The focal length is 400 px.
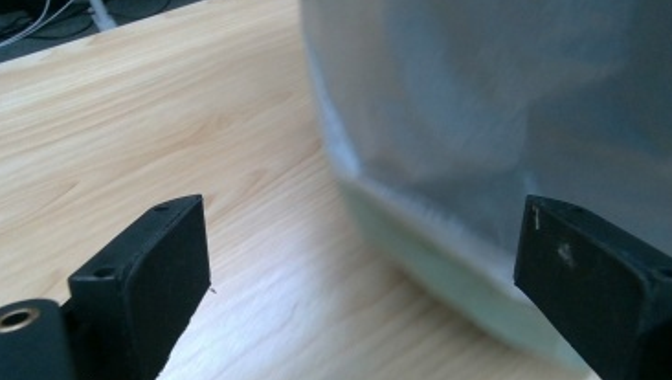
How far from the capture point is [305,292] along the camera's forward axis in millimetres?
210

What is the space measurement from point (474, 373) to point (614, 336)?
13.3 centimetres

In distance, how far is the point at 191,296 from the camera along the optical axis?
0.283 feet

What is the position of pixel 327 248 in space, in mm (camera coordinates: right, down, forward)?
(-5, 34, 227)

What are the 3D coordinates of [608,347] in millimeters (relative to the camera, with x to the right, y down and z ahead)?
(48, 28, 71)

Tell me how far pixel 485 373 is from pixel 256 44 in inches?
12.14

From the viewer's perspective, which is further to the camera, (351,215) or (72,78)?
(72,78)

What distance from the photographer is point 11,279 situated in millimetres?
210

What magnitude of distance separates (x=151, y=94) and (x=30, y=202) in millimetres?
117

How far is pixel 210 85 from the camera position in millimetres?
319

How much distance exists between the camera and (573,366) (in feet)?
0.608

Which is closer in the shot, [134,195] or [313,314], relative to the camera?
[313,314]

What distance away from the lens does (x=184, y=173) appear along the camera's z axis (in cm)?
26.0

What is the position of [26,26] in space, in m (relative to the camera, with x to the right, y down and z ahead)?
(-1.185, -0.626, 1.484)

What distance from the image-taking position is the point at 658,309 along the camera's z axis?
2.53 inches

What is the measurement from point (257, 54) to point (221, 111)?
3.05 inches

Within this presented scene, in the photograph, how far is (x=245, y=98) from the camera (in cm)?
31.0

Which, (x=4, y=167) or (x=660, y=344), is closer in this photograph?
(x=660, y=344)

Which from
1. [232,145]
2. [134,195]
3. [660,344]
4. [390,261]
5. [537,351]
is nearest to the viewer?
[660,344]

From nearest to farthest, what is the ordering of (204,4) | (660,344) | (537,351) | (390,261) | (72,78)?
(660,344) → (537,351) → (390,261) → (72,78) → (204,4)

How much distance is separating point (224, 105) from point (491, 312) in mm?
231

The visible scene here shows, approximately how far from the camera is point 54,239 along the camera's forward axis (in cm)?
22.6

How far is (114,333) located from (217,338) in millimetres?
141
